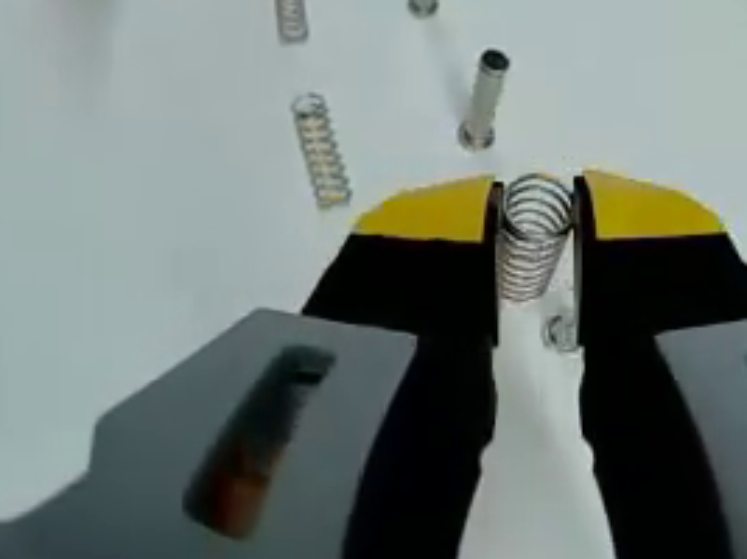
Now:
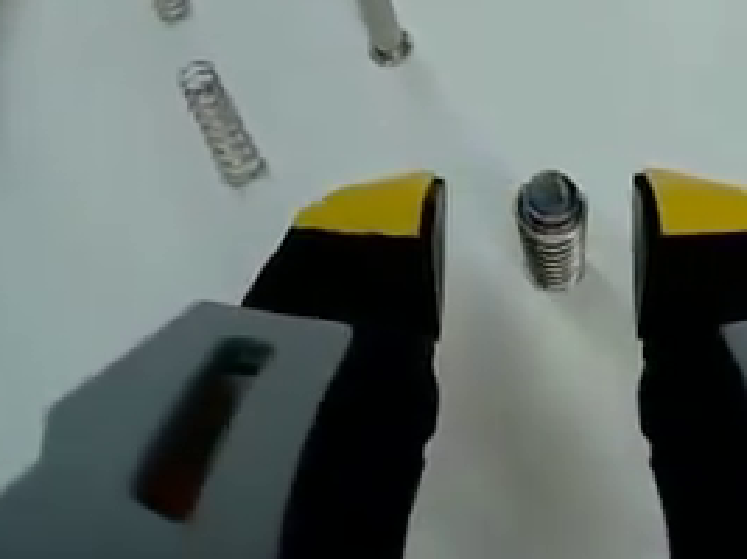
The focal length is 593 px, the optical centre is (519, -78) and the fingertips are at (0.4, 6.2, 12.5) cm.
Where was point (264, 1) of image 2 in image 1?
[375, 53]
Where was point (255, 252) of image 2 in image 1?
[317, 262]
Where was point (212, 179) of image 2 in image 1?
[304, 197]
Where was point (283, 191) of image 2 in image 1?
[353, 210]
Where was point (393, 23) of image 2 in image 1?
[486, 121]
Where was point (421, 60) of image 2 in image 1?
[495, 150]
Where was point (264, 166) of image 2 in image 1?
[348, 195]
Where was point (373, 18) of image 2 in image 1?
[475, 112]
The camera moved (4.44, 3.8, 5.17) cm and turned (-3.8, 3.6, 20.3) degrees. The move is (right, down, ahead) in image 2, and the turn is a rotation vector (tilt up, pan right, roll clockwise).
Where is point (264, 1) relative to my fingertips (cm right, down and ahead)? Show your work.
Same point in image 1: (375, 53)
Lens distortion: too large to triangulate
Estimated depth ≈ 23.8 cm
Right of the camera ≈ -11.0 cm
Down from the camera ≈ 3.4 cm
Offset = (right, down, depth) - fingertips = (-11.0, 3.4, 23.8) - (0.4, 6.2, 12.5) = (-11.4, -2.8, 11.3) cm
If I closed now, would that point be between the fingertips? no
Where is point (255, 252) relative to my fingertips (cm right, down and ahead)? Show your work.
Same point in image 1: (317, 262)
Lens distortion: too large to triangulate
Estimated depth ≈ 15.1 cm
Right of the camera ≈ -8.2 cm
Down from the camera ≈ 10.4 cm
Offset = (right, down, depth) - fingertips = (-8.2, 10.4, 15.1) - (0.4, 6.2, 12.5) = (-8.6, 4.2, 2.6) cm
If I closed now, would that point be between the fingertips? no
